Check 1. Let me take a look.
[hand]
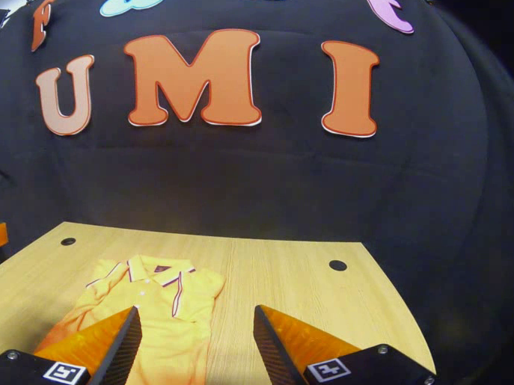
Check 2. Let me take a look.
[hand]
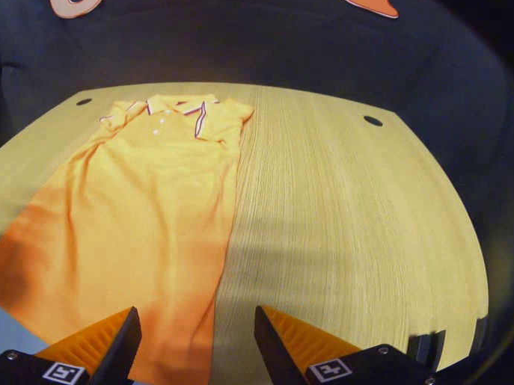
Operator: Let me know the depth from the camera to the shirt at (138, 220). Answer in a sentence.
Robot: Looking through the camera, the shirt at (138, 220) is about 9.1 in away.
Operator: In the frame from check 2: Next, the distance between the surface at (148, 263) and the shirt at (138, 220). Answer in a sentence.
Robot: The surface at (148, 263) and the shirt at (138, 220) are 2.4 in apart.
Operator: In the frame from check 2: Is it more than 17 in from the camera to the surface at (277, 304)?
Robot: No
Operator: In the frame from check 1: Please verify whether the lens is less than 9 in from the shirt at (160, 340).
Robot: No
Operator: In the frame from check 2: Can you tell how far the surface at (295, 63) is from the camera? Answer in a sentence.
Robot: The camera sees the surface at (295, 63) at a depth of 22.8 in.
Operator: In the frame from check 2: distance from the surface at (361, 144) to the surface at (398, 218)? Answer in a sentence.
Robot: Between the surface at (361, 144) and the surface at (398, 218), the distance is 8.0 in.
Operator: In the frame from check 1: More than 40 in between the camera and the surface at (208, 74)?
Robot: No
